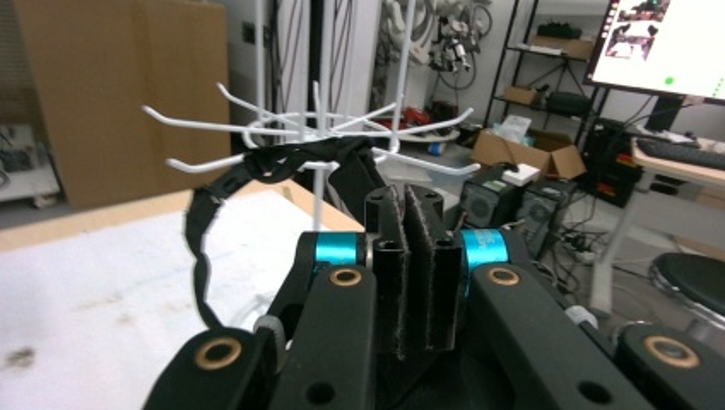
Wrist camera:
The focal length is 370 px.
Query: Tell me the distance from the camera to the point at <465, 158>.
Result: About 3.00 metres.
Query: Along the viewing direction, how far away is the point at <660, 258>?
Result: Its depth is about 1.00 metres.
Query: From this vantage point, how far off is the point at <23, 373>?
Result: Somewhere near 0.29 metres.
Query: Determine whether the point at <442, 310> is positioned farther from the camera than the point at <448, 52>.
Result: no
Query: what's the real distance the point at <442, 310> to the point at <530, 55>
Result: Approximately 3.33 metres.
